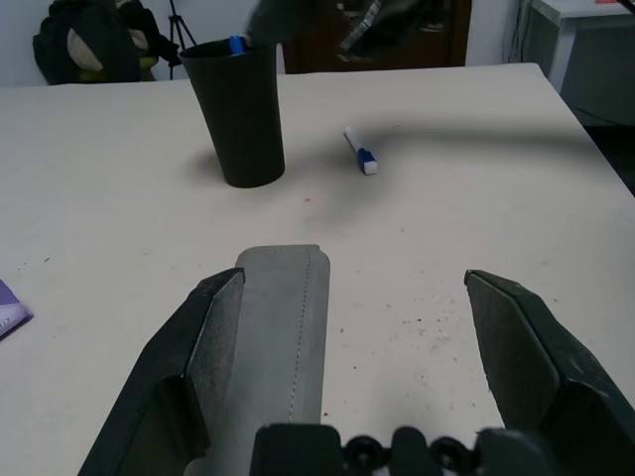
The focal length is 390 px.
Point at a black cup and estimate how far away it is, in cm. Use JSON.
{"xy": [238, 110], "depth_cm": 32.6}
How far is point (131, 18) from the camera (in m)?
1.435
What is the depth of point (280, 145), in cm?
36.5
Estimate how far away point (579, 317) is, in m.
0.213
